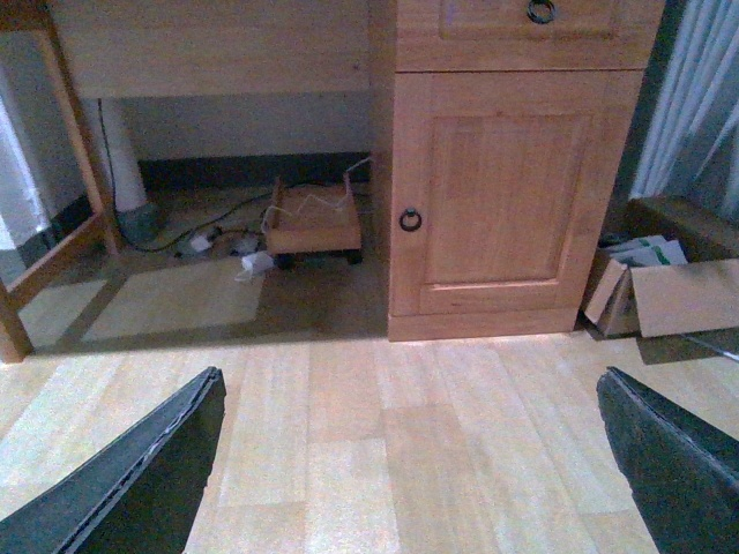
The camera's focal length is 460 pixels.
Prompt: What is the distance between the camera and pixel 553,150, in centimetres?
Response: 80.8 centimetres or so.

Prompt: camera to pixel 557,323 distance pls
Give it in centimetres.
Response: 98.8 centimetres, roughly.

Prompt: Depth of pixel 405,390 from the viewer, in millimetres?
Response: Estimated at 853 millimetres.

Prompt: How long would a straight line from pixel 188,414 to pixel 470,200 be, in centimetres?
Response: It comes to 81.3 centimetres.

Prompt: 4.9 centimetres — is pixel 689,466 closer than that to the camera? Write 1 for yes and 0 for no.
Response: 0

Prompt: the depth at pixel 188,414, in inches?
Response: Maybe 3.2 inches.

